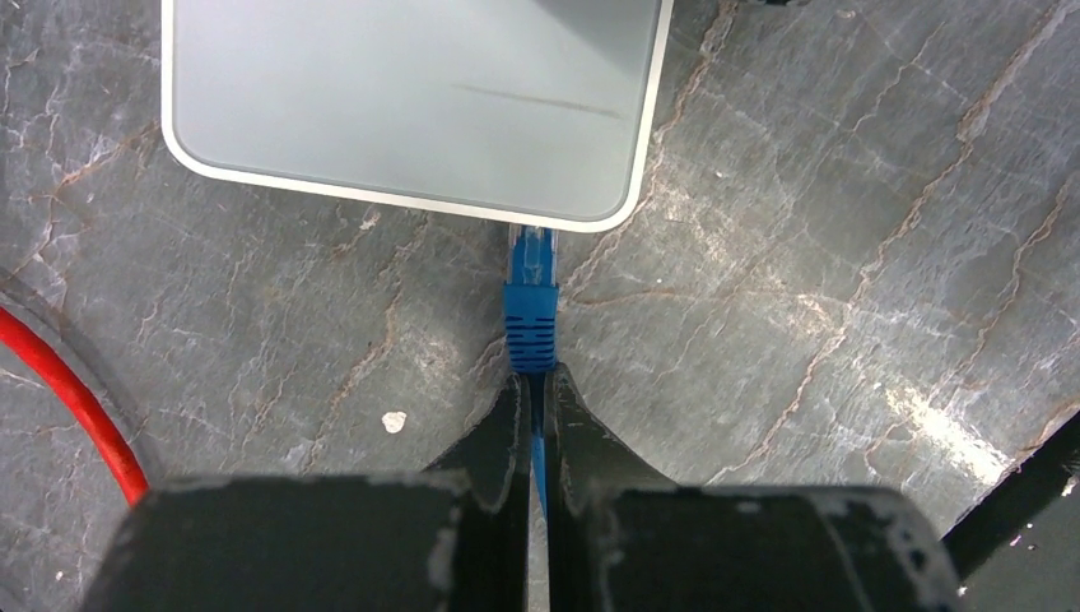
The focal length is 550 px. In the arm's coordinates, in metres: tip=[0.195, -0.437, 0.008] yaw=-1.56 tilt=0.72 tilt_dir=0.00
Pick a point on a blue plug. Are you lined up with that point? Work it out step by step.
Blue plug: pixel (531, 300)
Going straight down, the gripper lands at: (541, 372)
Gap right in the image: about -0.002 m
Gap up in the image: about 0.022 m
Image right, in the arm's axes = (cos(yaw), sin(yaw)) = (cos(-1.56), sin(-1.56)) = (0.011, -1.000)
Image up, in the arm's axes = (-sin(yaw), cos(yaw)) = (1.000, 0.011)
Move = gap right * image right + gap up * image up = -0.002 * (0.011, -1.000) + 0.022 * (1.000, 0.011) = (0.022, 0.002) m
Target = tip + move = (0.195, -0.437) + (0.022, 0.002) = (0.217, -0.435) m
Distance to move = sqrt(0.022^2 + 0.002^2) = 0.022 m
Lined up (within 0.02 m)? 0.022 >= 0.02, so no
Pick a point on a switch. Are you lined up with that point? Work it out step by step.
Switch: pixel (408, 109)
Going straight down, the gripper lands at: (541, 372)
Gap right in the image: about -0.028 m
Gap up in the image: about 0.065 m
Image right, in the arm's axes = (cos(yaw), sin(yaw)) = (cos(-1.56), sin(-1.56)) = (0.011, -1.000)
Image up, in the arm's axes = (-sin(yaw), cos(yaw)) = (1.000, 0.011)
Move = gap right * image right + gap up * image up = -0.028 * (0.011, -1.000) + 0.065 * (1.000, 0.011) = (0.065, 0.029) m
Target = tip + move = (0.195, -0.437) + (0.065, 0.029) = (0.260, -0.408) m
Distance to move = sqrt(0.065^2 + 0.029^2) = 0.071 m
Lined up (within 0.02 m)? 0.071 >= 0.02, so no
